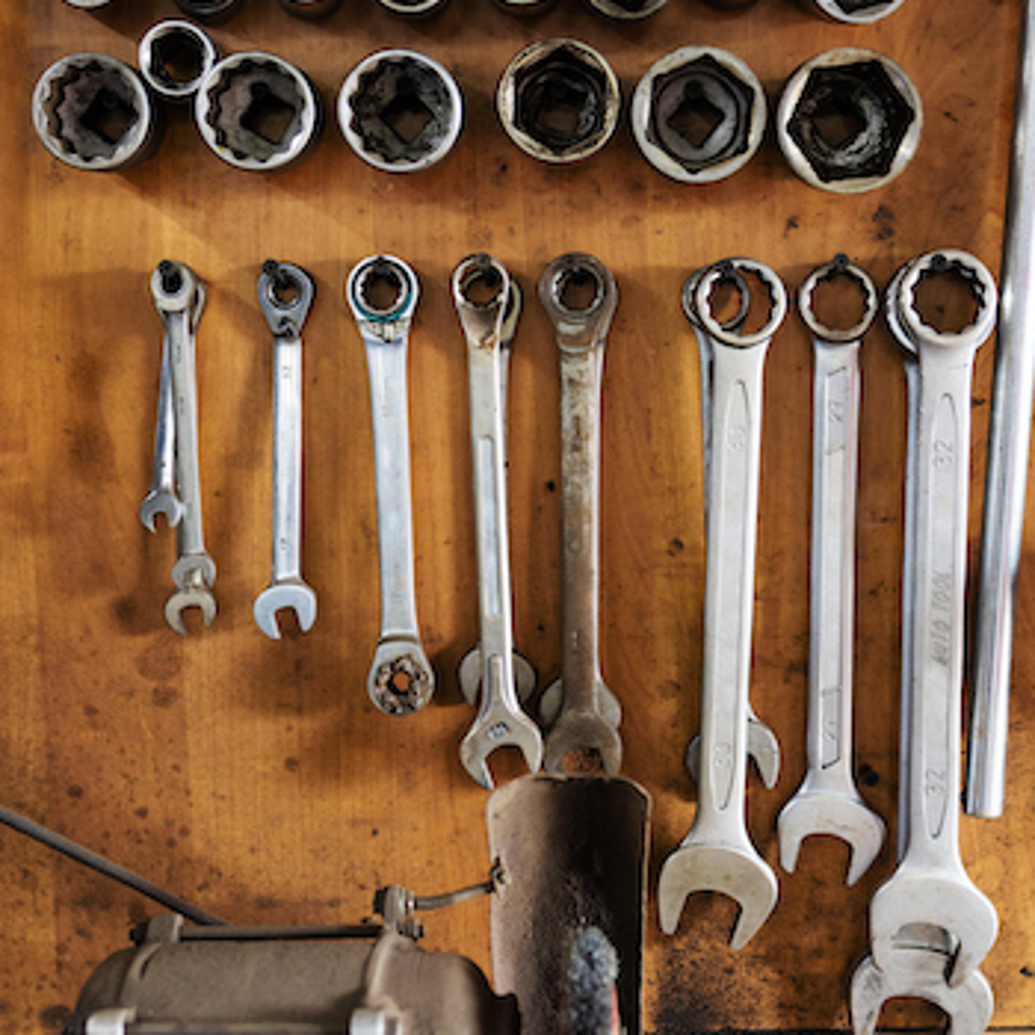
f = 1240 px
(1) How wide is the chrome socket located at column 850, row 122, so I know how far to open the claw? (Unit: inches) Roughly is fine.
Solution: Around 3 inches across.
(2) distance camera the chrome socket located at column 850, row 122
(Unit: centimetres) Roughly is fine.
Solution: I'd estimate 57 centimetres.
